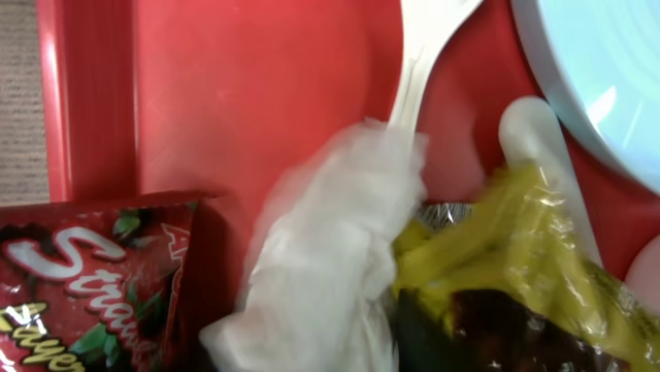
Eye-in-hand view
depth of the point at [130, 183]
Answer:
0.096 m
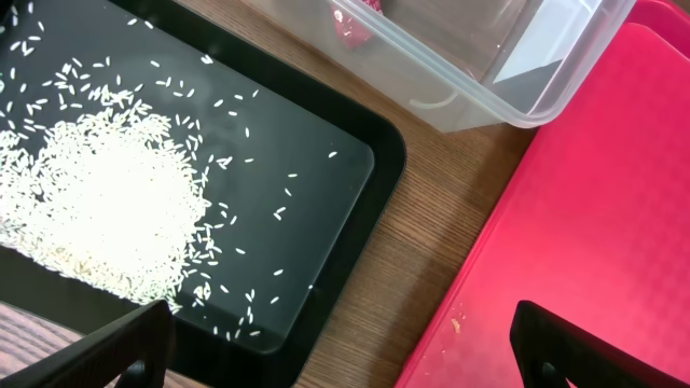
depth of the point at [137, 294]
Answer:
0.227 m
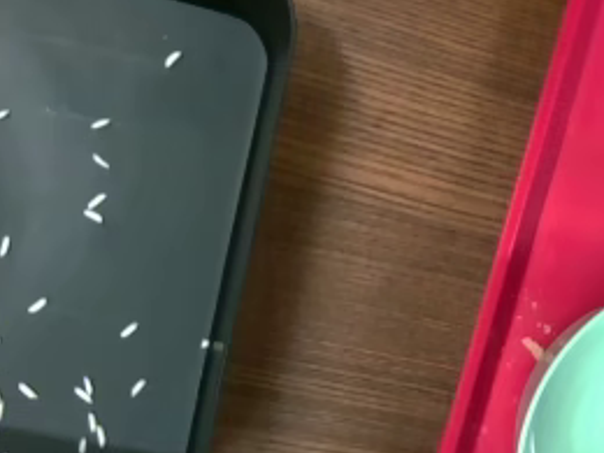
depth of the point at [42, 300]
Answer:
0.259 m
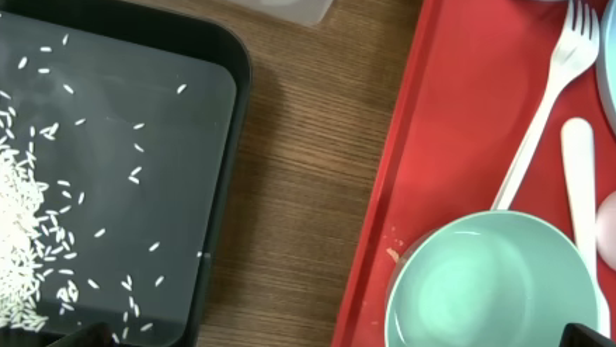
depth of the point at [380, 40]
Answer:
0.279 m
